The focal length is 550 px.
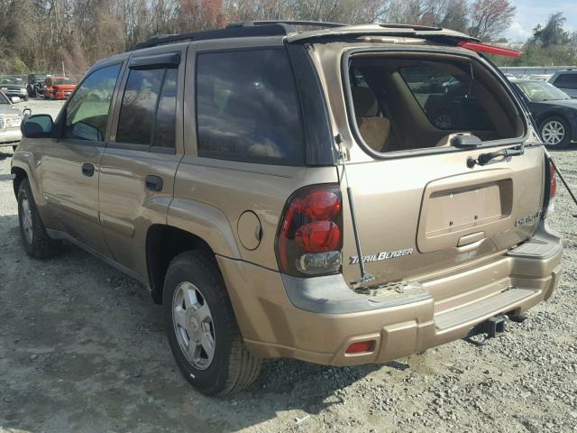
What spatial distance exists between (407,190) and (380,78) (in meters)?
1.62

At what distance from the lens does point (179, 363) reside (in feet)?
10.7

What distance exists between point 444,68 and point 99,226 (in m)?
2.63

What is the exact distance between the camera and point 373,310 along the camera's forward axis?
2393 mm

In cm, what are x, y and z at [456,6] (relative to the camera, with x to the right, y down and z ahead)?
(1675, -2088, 5441)

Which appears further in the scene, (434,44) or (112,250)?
(112,250)

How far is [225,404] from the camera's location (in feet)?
10.1

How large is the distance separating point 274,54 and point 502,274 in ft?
5.80

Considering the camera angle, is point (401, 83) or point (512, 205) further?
point (401, 83)

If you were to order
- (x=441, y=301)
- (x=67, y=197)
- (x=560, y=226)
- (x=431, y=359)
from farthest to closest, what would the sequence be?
(x=560, y=226)
(x=67, y=197)
(x=431, y=359)
(x=441, y=301)

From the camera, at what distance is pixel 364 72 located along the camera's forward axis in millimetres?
3854

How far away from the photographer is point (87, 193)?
4.04 meters

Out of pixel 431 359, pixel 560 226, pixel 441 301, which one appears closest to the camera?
pixel 441 301

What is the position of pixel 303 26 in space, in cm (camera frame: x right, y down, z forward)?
(8, -103, 296)

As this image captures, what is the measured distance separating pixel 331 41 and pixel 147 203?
57.4 inches

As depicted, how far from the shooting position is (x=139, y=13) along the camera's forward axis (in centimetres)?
6112

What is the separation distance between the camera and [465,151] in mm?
2863

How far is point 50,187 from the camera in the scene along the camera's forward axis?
15.5ft

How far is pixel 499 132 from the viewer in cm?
352

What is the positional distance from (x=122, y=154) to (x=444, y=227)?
2.12 m

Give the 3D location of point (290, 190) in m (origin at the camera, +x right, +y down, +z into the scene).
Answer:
(0.01, -0.11, 2.43)

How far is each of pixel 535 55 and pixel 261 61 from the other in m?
51.2

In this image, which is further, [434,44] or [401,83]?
[401,83]
